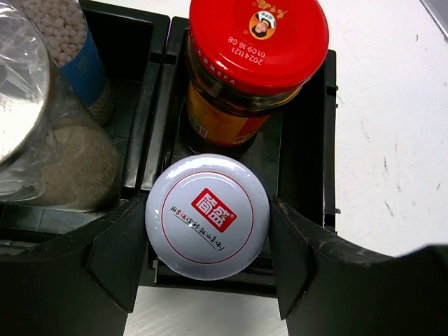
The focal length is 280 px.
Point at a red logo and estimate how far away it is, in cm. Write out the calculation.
Position in the image: (208, 216)
Endpoints: (198, 195), (229, 224)
Size in pixels = sqrt((229 - 198)^2 + (224 - 195)^2) = 42 px
Actual size ≈ 1.9 cm
Distance = focal length * actual size / size in pixels = 280 * 1.9 / 42 = 12.7 cm
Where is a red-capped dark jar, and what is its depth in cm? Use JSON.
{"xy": [257, 43], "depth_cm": 11.8}
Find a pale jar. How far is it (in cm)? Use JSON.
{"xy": [63, 161], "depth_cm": 11.3}
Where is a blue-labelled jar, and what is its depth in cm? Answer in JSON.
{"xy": [85, 63], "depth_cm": 16.3}
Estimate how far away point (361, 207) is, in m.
0.26
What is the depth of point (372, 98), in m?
0.29
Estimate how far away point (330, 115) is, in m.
0.19
